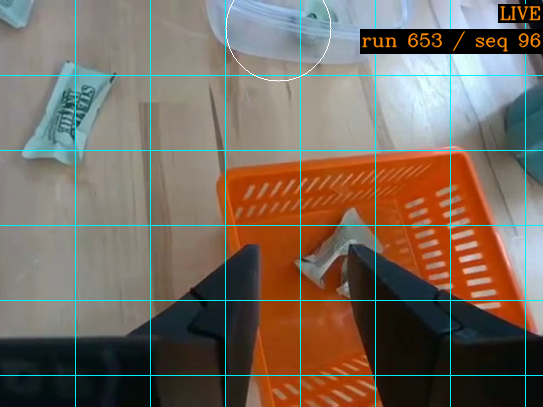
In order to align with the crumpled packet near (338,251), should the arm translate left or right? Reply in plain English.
Relative to the gripper, the crumpled packet near (338,251) is on the right.
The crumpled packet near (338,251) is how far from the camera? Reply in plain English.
The picture puts the crumpled packet near (338,251) at a depth of 22 centimetres.
